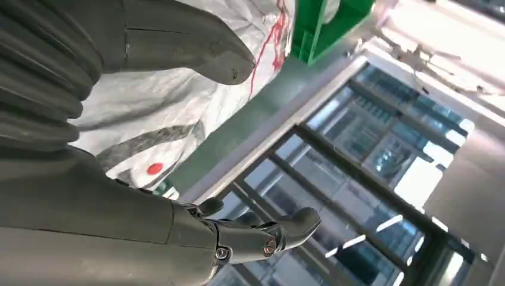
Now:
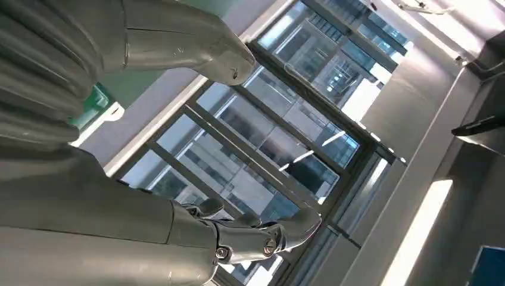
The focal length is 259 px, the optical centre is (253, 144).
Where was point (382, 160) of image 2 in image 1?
[454, 255]
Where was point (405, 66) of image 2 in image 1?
[469, 148]
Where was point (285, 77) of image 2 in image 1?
[332, 156]
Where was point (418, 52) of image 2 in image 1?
[483, 133]
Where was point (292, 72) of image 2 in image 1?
[339, 151]
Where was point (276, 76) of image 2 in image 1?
[323, 155]
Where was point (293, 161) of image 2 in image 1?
[343, 246]
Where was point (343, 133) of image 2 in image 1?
[401, 217]
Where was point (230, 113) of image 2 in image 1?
[275, 191]
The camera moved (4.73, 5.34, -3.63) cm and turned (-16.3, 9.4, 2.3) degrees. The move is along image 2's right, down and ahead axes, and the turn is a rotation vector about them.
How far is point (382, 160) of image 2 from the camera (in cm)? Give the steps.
Same point in image 1: (454, 255)
Lens distortion: small
With the camera's turn undone = (454, 255) rotated by (16.3, -9.4, -2.3) degrees = (385, 163)
Parallax in x = 385 - 382 = 3 px, too small to triangulate
Depth ≈ 348.3 cm
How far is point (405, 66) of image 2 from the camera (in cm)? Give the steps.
Same point in image 1: (469, 148)
Lens distortion: small
With the camera's turn undone = (469, 148) rotated by (16.3, -9.4, -2.3) degrees = (410, 69)
Parallax in x = 410 - 405 = 5 px, too small to triangulate
Depth ≈ 361.4 cm
